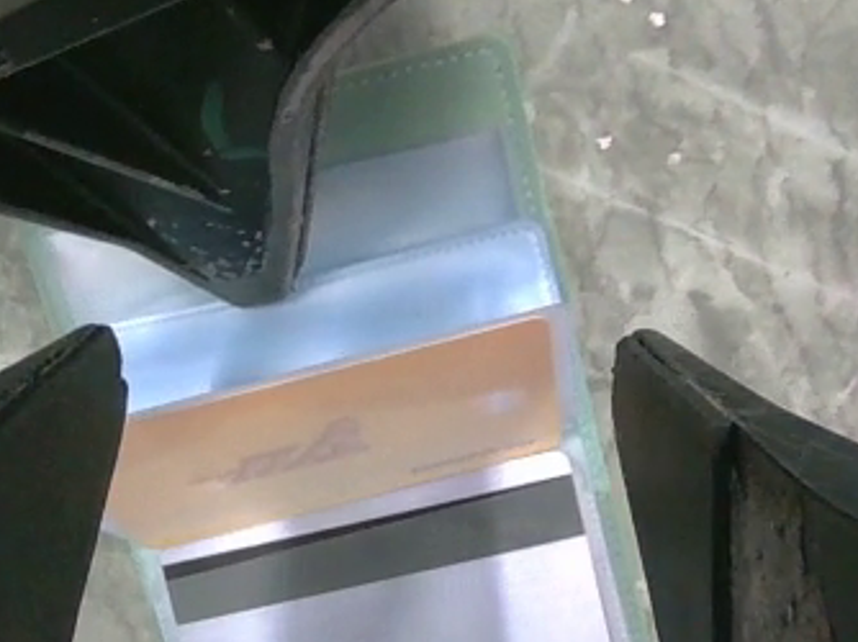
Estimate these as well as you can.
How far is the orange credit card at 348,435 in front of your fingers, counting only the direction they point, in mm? 11 millimeters
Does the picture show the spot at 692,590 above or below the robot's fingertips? below
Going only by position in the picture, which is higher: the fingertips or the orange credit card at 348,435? the fingertips
